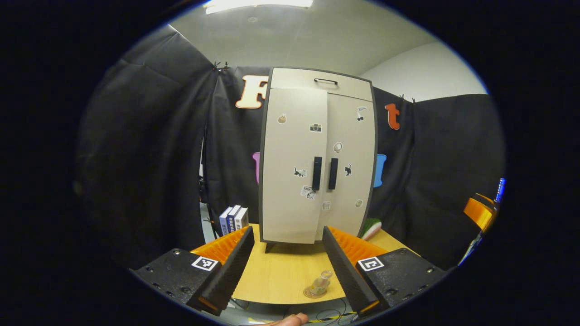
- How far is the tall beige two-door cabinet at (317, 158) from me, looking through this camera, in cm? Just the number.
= 50.9
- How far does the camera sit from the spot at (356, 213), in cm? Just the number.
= 56.8
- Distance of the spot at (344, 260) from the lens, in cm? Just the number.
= 7.7
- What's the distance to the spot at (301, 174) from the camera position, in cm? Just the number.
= 53.2
